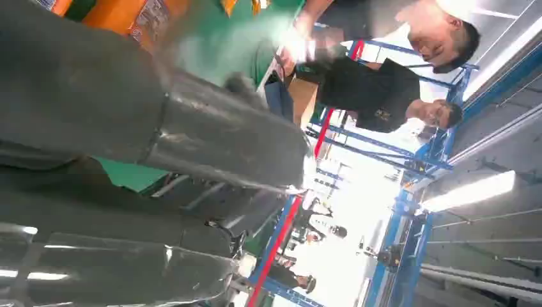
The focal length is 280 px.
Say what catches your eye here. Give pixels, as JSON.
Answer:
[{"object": "orange bottle", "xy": [122, 15]}]

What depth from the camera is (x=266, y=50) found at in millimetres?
824
